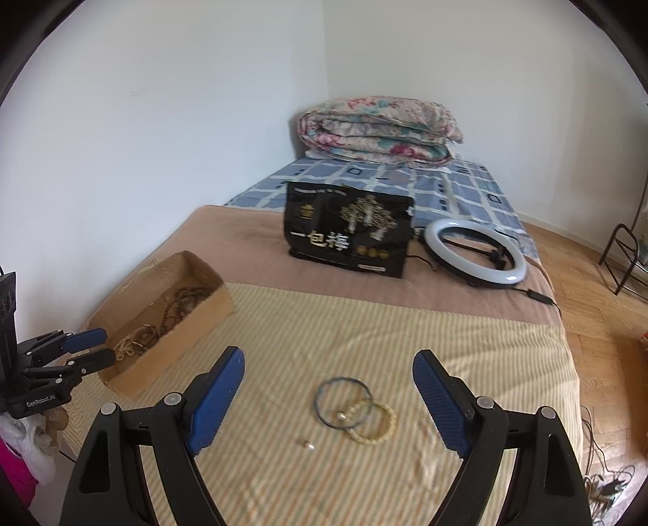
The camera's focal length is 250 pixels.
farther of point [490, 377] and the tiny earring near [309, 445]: point [490, 377]
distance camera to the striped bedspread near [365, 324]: 0.37 meters
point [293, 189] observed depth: 0.44 meters
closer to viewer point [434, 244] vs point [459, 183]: point [434, 244]
